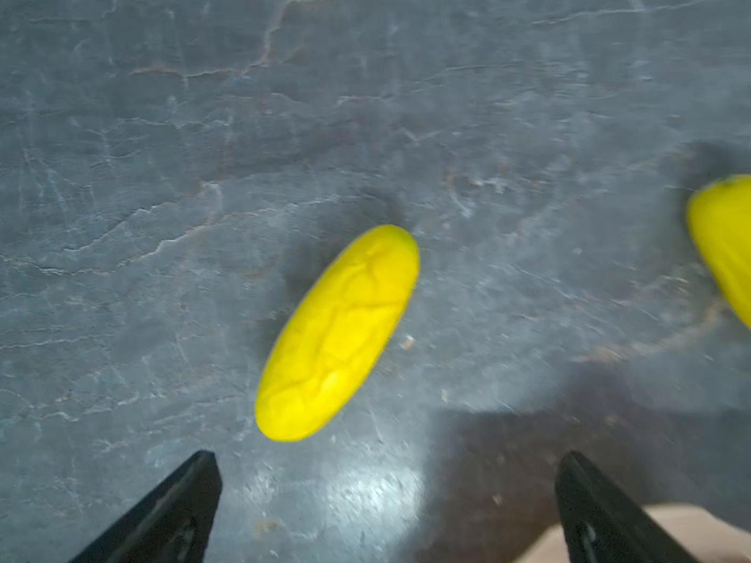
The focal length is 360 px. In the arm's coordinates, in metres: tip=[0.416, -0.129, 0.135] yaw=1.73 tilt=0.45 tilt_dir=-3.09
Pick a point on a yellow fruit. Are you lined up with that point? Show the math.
Yellow fruit: pixel (334, 336)
Where the gripper would land: (370, 370)
Gap right in the image ~ -0.018 m
Gap up in the image ~ 0.018 m
Image right, in the arm's axes = (cos(yaw), sin(yaw)) = (cos(1.73), sin(1.73)) = (-0.159, 0.987)
Image up, in the arm's axes = (-sin(yaw), cos(yaw)) = (-0.987, -0.159)
Move = gap right * image right + gap up * image up = -0.018 * (-0.159, 0.987) + 0.018 * (-0.987, -0.159) = (-0.015, -0.021) m
Goal = tip + move = (0.416, -0.129) + (-0.015, -0.021) = (0.401, -0.150) m
Distance to move = sqrt((-0.015)**2 + (-0.021)**2) = 0.026 m
Lined up (within 0.02 m)? 0.026 >= 0.02, so no
